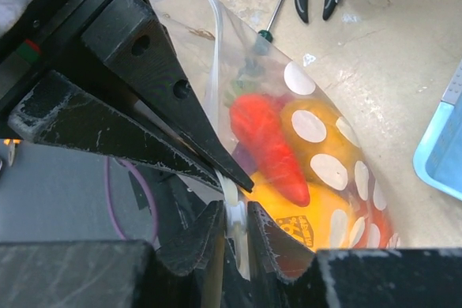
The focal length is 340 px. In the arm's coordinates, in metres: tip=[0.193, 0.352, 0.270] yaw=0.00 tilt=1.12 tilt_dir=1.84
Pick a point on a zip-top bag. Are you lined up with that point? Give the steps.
Zip-top bag: at (330, 170)
Spot straight below the gripper: (246, 208)
Error right in the image ≈ 0.017 m
Error up in the image ≈ 0.030 m
Image right, in the arm's axes = (cos(yaw), sin(yaw)) = (cos(0.00), sin(0.00)) = (1.000, 0.000)
Image up, in the arm's axes = (-sin(yaw), cos(yaw)) = (0.000, 1.000)
Move = error right × image right + error up × image up = 0.017 × (1.000, 0.000) + 0.030 × (0.000, 1.000) = (0.017, 0.030) m
Goal = tip + move = (0.193, 0.352) + (0.017, 0.030) = (0.210, 0.382) m
Length of the move = √(0.017² + 0.030²) = 0.034 m
Lined up (within 0.02 m)? 0.034 ≥ 0.02, so no
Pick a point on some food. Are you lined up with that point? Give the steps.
Food: at (266, 138)
Spot straight below the gripper: (246, 208)
Error right in the image ≈ -0.012 m (as if seen from straight overhead; perspective puts the point's pixel right of the landing spot)
Error up in the image ≈ 0.047 m
Image right, in the arm's axes = (cos(yaw), sin(yaw)) = (cos(0.00), sin(0.00)) = (1.000, 0.000)
Image up, in the arm's axes = (-sin(yaw), cos(yaw)) = (0.000, 1.000)
Move = error right × image right + error up × image up = -0.012 × (1.000, 0.000) + 0.047 × (0.000, 1.000) = (-0.012, 0.047) m
Goal = tip + move = (0.193, 0.352) + (-0.012, 0.047) = (0.181, 0.399) m
Length of the move = √((-0.012)² + 0.047²) = 0.049 m
Lined up (within 0.02 m)? 0.049 ≥ 0.02, so no
